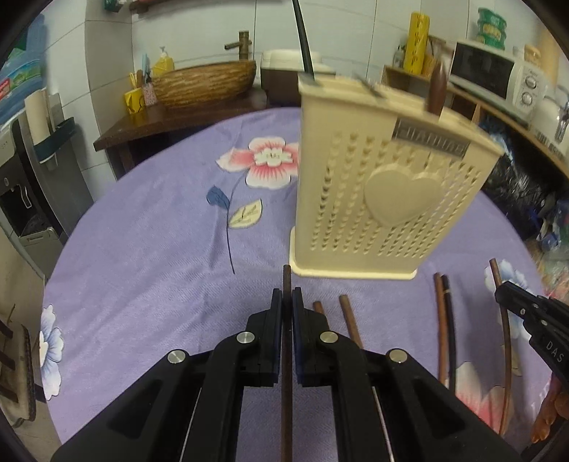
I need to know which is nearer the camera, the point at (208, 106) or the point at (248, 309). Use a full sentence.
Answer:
Of the point at (208, 106) and the point at (248, 309), the shallower in depth is the point at (248, 309).
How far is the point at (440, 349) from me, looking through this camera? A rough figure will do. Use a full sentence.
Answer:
In this image, the depth of the point at (440, 349) is roughly 14 cm.
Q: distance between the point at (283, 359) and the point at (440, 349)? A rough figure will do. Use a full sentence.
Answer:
The actual distance between the point at (283, 359) and the point at (440, 349) is close to 15 cm.
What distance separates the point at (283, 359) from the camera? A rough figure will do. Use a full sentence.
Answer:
The estimated depth of the point at (283, 359) from the camera is 11 cm.
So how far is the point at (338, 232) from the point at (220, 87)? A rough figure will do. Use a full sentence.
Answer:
As the crow flies, the point at (338, 232) to the point at (220, 87) is 64 cm.
